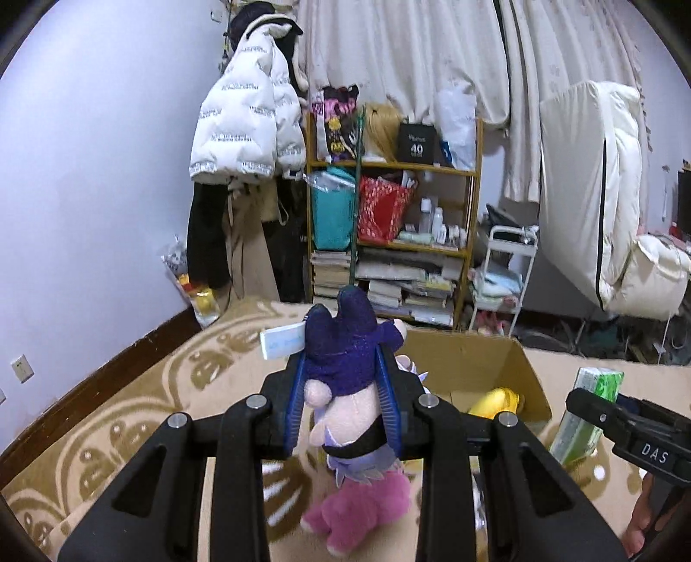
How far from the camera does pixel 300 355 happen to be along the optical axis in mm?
108

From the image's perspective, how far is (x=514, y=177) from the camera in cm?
90.5

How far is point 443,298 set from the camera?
1.105 meters

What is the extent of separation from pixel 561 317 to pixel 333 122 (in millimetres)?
1559

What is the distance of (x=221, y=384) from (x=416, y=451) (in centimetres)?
37.0

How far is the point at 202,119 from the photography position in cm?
68.5

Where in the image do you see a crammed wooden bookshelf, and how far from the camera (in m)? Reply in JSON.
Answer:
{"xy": [410, 246], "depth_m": 1.039}

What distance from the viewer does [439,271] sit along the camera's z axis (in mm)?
1126

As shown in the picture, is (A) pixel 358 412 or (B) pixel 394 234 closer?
(A) pixel 358 412

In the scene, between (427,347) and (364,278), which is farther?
(364,278)

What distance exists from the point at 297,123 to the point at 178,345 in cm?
113.9

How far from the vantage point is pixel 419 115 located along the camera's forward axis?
0.923 metres

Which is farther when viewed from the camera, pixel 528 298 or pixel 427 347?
pixel 528 298

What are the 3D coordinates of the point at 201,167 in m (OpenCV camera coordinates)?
(-0.434, -0.355, 0.689)

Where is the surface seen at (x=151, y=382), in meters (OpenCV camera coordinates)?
(-0.330, 0.174, 0.351)

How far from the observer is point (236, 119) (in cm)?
69.6

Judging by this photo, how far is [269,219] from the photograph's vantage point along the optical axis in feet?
3.620

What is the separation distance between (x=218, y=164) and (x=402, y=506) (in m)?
0.888
